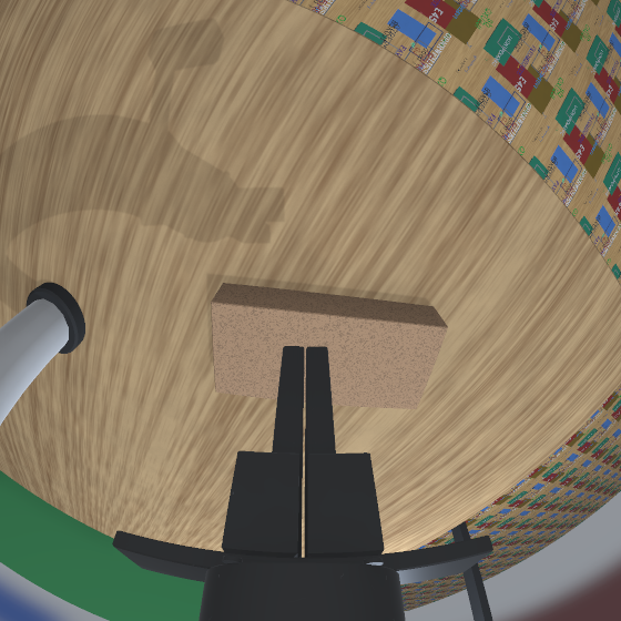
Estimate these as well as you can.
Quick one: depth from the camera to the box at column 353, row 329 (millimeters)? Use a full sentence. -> The range from the camera to the box at column 353, row 329 is 268 millimeters.
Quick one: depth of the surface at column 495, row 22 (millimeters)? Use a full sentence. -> The range from the camera to the surface at column 495, row 22 is 577 millimeters.
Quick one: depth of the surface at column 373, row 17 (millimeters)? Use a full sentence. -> The range from the camera to the surface at column 373, row 17 is 613 millimeters.
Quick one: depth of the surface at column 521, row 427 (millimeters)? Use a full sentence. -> The range from the camera to the surface at column 521, row 427 is 396 millimeters.
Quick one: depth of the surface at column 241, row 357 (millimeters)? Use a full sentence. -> The range from the camera to the surface at column 241, row 357 is 281 millimeters.
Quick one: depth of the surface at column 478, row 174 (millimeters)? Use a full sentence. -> The range from the camera to the surface at column 478, row 174 is 244 millimeters.
